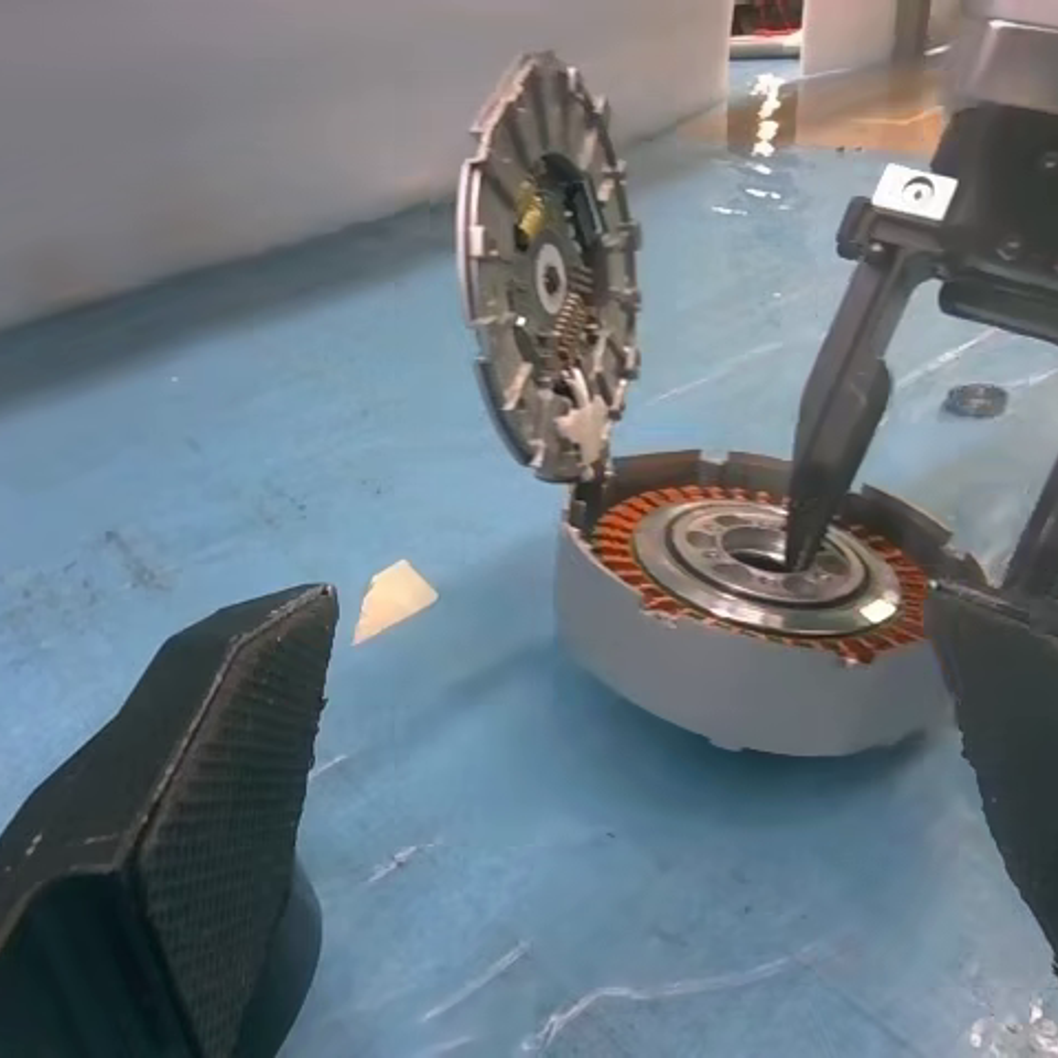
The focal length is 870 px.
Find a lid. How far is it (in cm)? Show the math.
Pixel: (547, 232)
Edge pixels: (547, 54), (547, 479)
Size in pixels = 479 - 54 = 425 px
Real size ≈ 8.5 cm
Depth = focal length · real size / size in pixels = 870 · 8.5 / 425 = 17.4 cm
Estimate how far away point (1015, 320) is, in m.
0.175
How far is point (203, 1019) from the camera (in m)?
0.067
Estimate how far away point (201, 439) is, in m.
0.377
